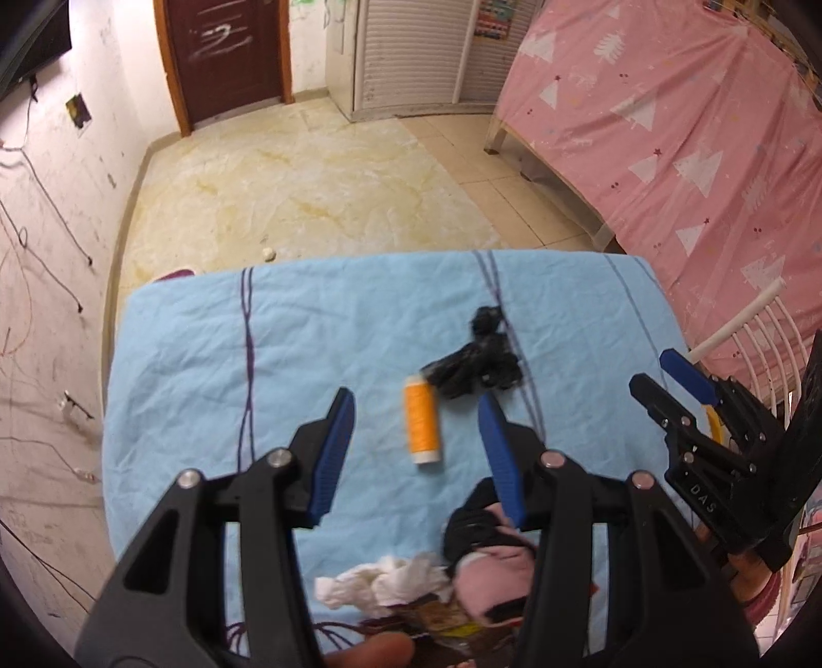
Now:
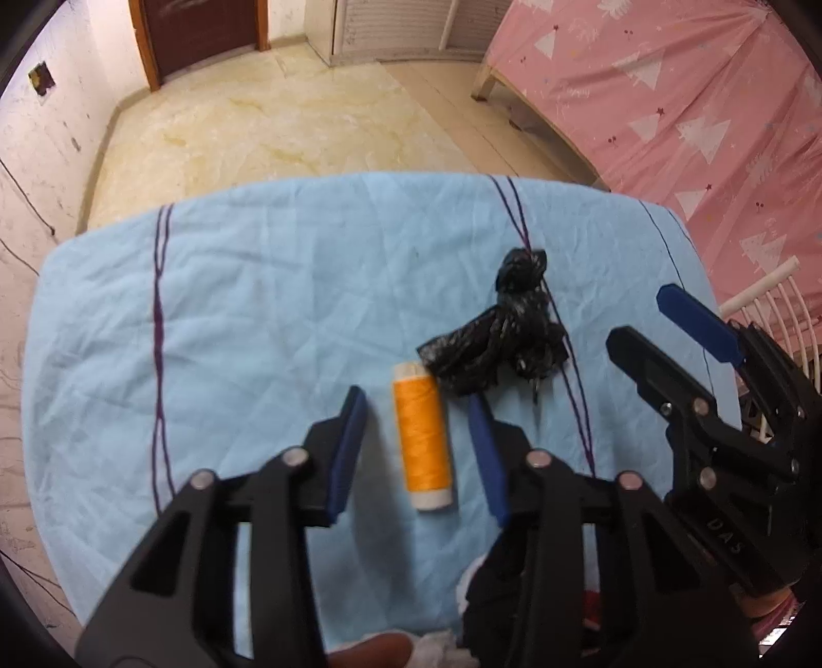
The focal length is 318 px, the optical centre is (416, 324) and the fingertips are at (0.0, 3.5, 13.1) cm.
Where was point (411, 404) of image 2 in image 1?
[414, 399]
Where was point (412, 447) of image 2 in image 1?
[414, 425]
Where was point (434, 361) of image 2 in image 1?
[431, 375]
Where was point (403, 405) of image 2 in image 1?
[410, 400]
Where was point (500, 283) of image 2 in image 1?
[472, 328]
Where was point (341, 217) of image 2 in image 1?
[372, 285]
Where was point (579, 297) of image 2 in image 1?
[537, 336]
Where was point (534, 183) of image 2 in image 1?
[509, 254]
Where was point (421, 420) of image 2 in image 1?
[420, 409]
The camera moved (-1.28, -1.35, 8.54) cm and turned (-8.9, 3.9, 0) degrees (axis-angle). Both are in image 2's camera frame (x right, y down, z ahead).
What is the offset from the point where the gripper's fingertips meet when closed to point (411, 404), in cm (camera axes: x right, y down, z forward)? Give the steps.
Same point in image 1: (414, 399)
Lens distortion: small
Without the rotation = (414, 399) rotated by (8.9, -3.9, 0) degrees = (393, 348)
Shift in y = 348 − 404 = -56 px
Pixels from centre = 348 − 324 = 24 px
Depth = (focal length × move down − pixels from centre × move ahead) / shift = (318 × (-1.35) − 24 × 8.54) / (-56) = (-429.3 − 204.96) / (-56) = -634.26 / (-56) = 11.3 cm
Right of the camera = (x − centre x) × depth / focal length = (411 − 416) × 11.3 / 318 = -0.2 cm
Down from the camera = (y − centre y) × depth / focal length = (404 − 324) × 11.3 / 318 = 2.8 cm
From the fingertips = (right, down, depth) − fingertips = (-0.2, 2.8, 11.3) − (0.0, 3.5, 13.1) = (-0.2, -0.7, -1.8) cm
Would the fingertips close on that exact spot? maybe
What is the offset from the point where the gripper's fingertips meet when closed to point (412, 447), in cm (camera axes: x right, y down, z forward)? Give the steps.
Same point in image 1: (414, 425)
Lens distortion: small
Without the rotation = (414, 425) rotated by (8.9, -3.9, 0) degrees = (393, 373)
Shift in y = 373 − 447 = -74 px
Pixels from centre = 373 − 324 = 49 px
Depth = (focal length × move down − pixels from centre × move ahead) / shift = (318 × (-1.35) − 49 × 8.54) / (-74) = (-429.3 − 418.46) / (-74) = -847.76 / (-74) = 11.5 cm
Right of the camera ≈ -0.1 cm
Down from the camera ≈ 4.7 cm
From the fingertips = (right, down, depth) − fingertips = (-0.1, 4.7, 11.5) − (0.0, 3.5, 13.1) = (-0.1, 1.2, -1.6) cm
Would the fingertips close on that exact spot? yes
